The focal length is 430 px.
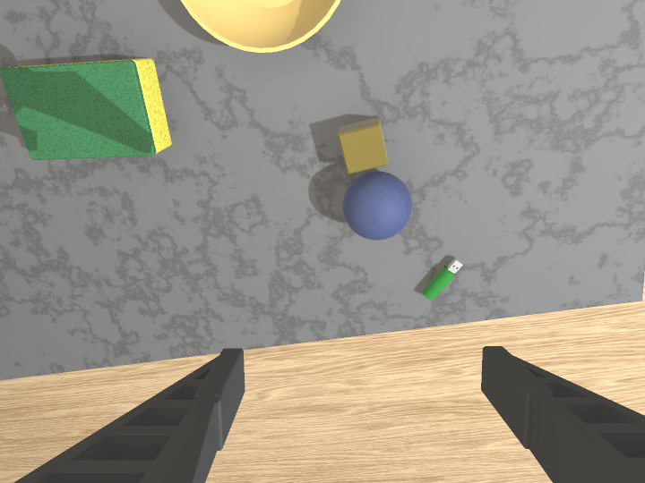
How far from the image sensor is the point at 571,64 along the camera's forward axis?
0.316 meters

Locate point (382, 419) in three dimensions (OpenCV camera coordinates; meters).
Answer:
(0.207, 0.621, 1.482)

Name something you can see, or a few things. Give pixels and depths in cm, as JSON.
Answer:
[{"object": "ball", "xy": [377, 206], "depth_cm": 32.4}, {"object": "plug", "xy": [442, 279], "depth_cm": 39.3}, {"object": "block", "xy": [363, 145], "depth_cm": 32.7}, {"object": "sponge", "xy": [89, 109], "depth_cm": 33.5}]

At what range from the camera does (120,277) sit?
449 mm

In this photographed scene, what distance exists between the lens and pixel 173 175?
39.1 centimetres

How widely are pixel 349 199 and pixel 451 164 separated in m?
0.095

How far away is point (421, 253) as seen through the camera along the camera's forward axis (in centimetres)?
39.8

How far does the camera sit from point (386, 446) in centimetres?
153.8

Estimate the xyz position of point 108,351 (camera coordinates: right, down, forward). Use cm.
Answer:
(-24.9, 12.8, 49.7)

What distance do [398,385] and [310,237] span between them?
1.140 metres

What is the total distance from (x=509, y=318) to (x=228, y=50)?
1163mm

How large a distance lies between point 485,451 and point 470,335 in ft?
1.674

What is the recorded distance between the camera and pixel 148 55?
0.347 meters

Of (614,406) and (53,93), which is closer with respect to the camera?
(614,406)

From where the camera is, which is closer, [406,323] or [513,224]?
[513,224]

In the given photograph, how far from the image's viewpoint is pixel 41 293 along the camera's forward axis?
470 mm

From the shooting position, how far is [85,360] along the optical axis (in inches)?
20.03

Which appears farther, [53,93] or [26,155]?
[26,155]
